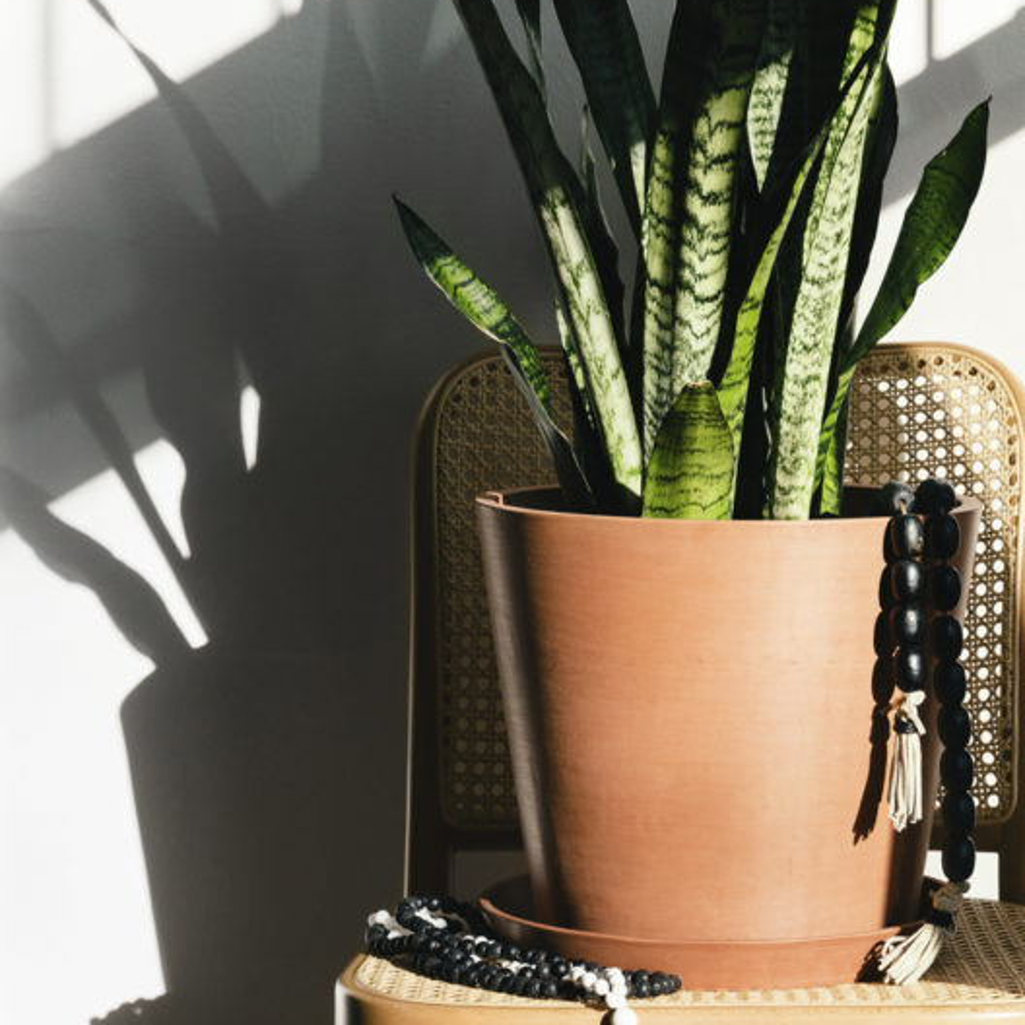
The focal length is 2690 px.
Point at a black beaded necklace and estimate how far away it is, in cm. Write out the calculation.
Position in the image: (911, 651)
Endpoints: (923, 484), (930, 959)
Size in the image = sqrt((930 - 923)^2 + (959 - 484)^2) = 475 px
Real size ≈ 25.8 cm
Distance = focal length * real size / size in the image = 2690 * 25.8 / 475 = 146.1 cm
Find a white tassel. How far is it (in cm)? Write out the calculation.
Position in the image: (905, 761)
Endpoints: (903, 829), (907, 692)
Size in the image = sqrt((907 - 903)^2 + (829 - 692)^2) = 137 px
Real size ≈ 7.3 cm
Distance = focal length * real size / size in the image = 2690 * 7.3 / 137 = 143.3 cm
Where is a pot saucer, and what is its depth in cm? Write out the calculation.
Position in the image: (690, 952)
Endpoints: (492, 925), (866, 969)
Size in the image = sqrt((866 - 492)^2 + (969 - 925)^2) = 377 px
Real size ≈ 19.9 cm
Distance = focal length * real size / size in the image = 2690 * 19.9 / 377 = 142.0 cm
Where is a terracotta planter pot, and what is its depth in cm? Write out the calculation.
Position in the image: (705, 736)
Endpoints: (550, 494), (812, 979)
Size in the image = sqrt((812 - 550)^2 + (979 - 494)^2) = 551 px
Real size ≈ 29.2 cm
Distance = focal length * real size / size in the image = 2690 * 29.2 / 551 = 142.6 cm
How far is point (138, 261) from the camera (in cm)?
186.7
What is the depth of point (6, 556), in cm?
185.4
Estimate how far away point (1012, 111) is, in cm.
187.1
